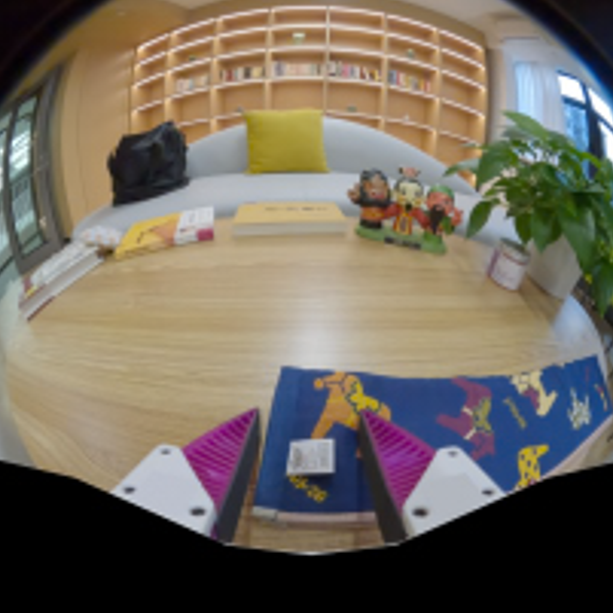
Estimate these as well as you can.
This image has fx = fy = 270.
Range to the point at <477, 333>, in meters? Maybe 0.278 m.
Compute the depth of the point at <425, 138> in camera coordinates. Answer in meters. Looks like 2.298 m.
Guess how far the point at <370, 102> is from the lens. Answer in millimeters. 2098 mm, roughly.
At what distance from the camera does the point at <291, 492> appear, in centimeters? Somewhere near 14.7 cm.
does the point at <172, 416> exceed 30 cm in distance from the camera no
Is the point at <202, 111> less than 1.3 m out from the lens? no
